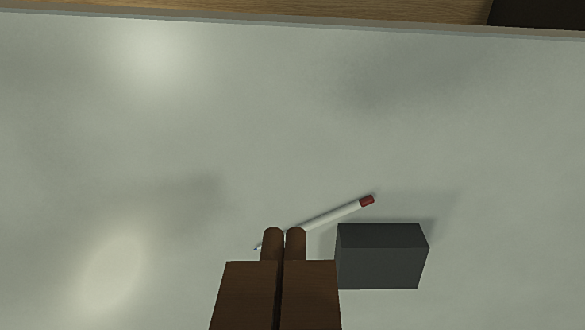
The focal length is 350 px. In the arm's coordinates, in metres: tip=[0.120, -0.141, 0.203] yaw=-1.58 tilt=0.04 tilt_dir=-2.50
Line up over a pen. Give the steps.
Pen: at (334, 215)
Spot straight below the gripper: (289, 136)
Gap right in the picture ≈ 0.034 m
Gap up in the picture ≈ -0.069 m
Picture right, in the arm's axes = (cos(yaw), sin(yaw)) = (cos(-1.58), sin(-1.58)) = (-0.009, -1.000)
Picture up, in the arm's axes = (-sin(yaw), cos(yaw)) = (1.000, -0.009)
Move = gap right * picture right + gap up * picture up = 0.034 * (-0.009, -1.000) + (-0.069) * (1.000, -0.009) = (-0.069, -0.033) m
Goal = tip + move = (0.120, -0.141) + (-0.069, -0.033) = (0.051, -0.174) m
Distance to move = sqrt((-0.069)^2 + (-0.033)^2) = 0.076 m
Already lined up (within 0.02 m)? 0.076 >= 0.02, so no
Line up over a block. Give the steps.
Block: at (379, 255)
Spot straight below the gripper: (289, 136)
Gap right in the picture ≈ 0.069 m
Gap up in the picture ≈ -0.092 m
Picture right, in the arm's axes = (cos(yaw), sin(yaw)) = (cos(-1.58), sin(-1.58)) = (-0.009, -1.000)
Picture up, in the arm's axes = (-sin(yaw), cos(yaw)) = (1.000, -0.009)
Move = gap right * picture right + gap up * picture up = 0.069 * (-0.009, -1.000) + (-0.092) * (1.000, -0.009) = (-0.093, -0.068) m
Goal = tip + move = (0.120, -0.141) + (-0.093, -0.068) = (0.027, -0.209) m
Distance to move = sqrt((-0.093)^2 + (-0.068)^2) = 0.115 m
Already lined up (within 0.02 m)? 0.115 >= 0.02, so no
